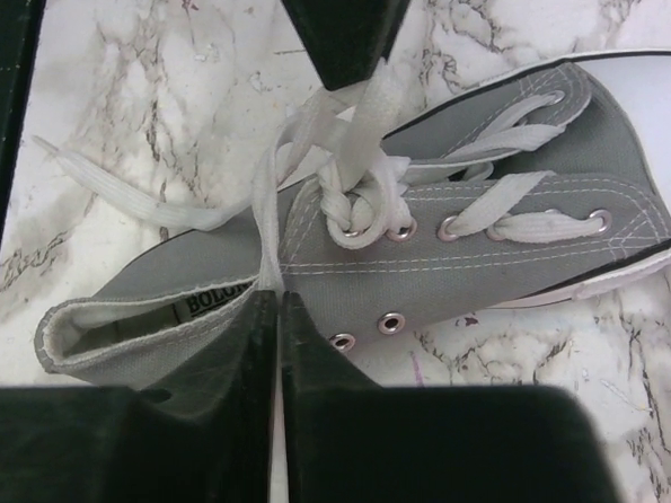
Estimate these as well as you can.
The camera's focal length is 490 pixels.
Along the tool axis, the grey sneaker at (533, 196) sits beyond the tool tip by 2.6 centimetres.
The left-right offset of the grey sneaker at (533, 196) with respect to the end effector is 7.9 centimetres to the right.
